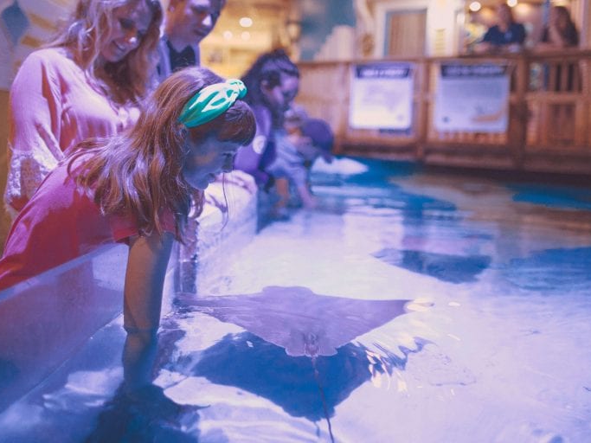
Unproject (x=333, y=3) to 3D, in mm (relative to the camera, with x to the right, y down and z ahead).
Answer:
(872, -4985, 14059)

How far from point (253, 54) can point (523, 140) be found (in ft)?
32.8

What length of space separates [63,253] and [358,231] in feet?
10.6

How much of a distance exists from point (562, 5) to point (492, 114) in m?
3.43

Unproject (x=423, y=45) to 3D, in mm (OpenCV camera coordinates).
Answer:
(2834, -3897, 13576)

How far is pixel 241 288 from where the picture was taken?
2.91 meters

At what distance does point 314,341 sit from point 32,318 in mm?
1003

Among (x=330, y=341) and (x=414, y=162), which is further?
(x=414, y=162)

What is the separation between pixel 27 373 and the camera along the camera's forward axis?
1.61 metres

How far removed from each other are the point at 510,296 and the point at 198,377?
70.3 inches

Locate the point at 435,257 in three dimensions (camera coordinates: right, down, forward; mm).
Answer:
(889, 228, 3891)

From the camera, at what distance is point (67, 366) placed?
1788 mm

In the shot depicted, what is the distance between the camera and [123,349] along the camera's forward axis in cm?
184

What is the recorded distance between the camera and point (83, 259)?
181 centimetres

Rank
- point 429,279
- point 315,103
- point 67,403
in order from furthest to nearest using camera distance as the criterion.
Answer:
1. point 315,103
2. point 429,279
3. point 67,403

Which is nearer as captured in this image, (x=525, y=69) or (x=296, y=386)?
(x=296, y=386)

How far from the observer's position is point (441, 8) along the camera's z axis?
1241 centimetres

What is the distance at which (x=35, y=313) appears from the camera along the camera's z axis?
5.21 feet

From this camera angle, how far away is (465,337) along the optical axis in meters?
2.35

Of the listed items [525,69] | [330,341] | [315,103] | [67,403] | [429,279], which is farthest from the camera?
[315,103]

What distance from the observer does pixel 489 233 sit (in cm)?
487

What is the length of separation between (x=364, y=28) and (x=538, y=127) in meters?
5.46

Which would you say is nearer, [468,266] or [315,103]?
[468,266]
